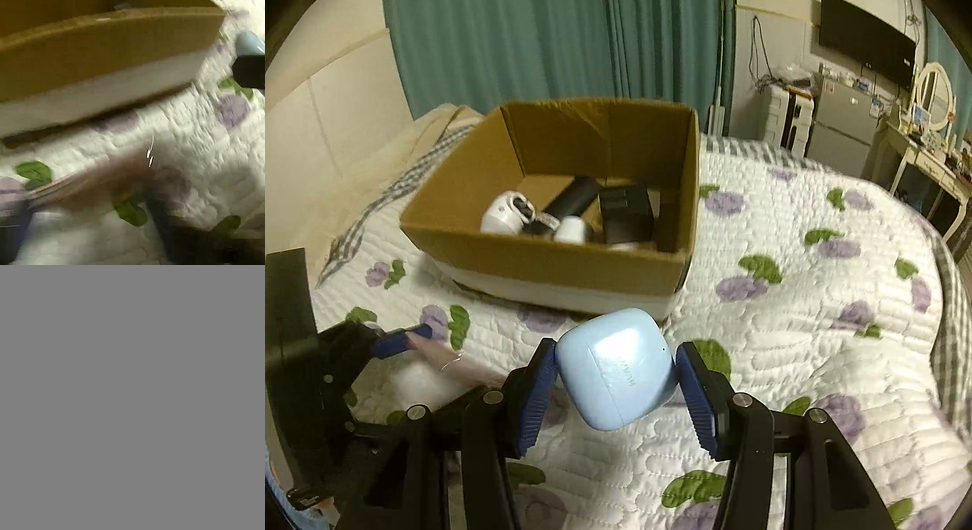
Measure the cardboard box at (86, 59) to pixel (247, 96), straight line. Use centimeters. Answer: Somewhere around 18.3 cm.
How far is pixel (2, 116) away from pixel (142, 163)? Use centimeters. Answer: Just about 12.0 cm.
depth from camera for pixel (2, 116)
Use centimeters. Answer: Pixel (2, 116) sits about 12.3 cm away.
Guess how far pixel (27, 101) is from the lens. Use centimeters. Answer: It's roughly 12.2 cm from the lens.
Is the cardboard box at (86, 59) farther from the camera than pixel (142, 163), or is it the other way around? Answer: Pixel (142, 163) is farther.
